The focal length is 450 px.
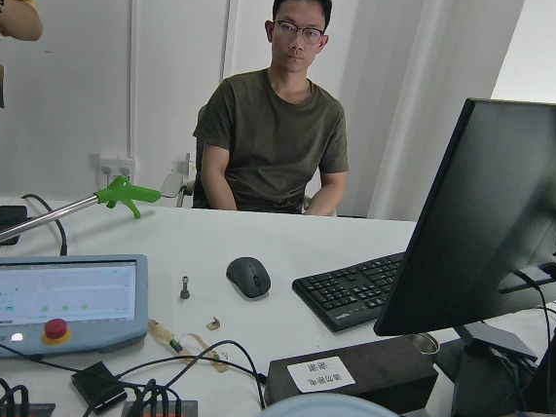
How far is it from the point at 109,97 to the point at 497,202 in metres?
2.00

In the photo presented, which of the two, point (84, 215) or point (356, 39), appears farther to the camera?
point (356, 39)

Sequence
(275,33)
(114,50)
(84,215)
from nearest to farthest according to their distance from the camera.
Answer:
(84,215) < (275,33) < (114,50)

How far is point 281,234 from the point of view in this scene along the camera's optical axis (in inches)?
41.54

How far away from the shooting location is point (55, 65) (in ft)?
6.65

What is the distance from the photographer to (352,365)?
2.042 feet

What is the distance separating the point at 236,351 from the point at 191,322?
9.4 centimetres

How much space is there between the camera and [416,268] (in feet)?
1.73

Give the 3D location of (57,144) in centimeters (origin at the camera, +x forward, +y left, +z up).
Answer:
(219.7, 107.1, 31.1)

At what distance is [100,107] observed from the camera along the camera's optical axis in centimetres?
214.4

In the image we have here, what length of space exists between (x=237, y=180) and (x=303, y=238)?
46.3 cm

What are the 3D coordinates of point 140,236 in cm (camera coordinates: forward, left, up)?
(96.2, 29.2, -5.9)

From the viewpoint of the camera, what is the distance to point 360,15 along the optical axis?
215.2 centimetres

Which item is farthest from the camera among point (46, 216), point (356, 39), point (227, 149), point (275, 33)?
point (356, 39)

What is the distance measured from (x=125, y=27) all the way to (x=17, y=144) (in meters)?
0.77

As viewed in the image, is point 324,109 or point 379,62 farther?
point 379,62

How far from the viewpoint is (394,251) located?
106.0 centimetres

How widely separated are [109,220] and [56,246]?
142mm

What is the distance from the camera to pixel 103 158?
2.23 metres

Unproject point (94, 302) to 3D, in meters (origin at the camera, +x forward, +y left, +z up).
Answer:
(0.714, 0.289, -0.148)

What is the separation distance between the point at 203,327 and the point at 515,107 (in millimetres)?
552

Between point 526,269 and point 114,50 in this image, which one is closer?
point 526,269

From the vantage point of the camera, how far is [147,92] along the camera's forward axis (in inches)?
84.64
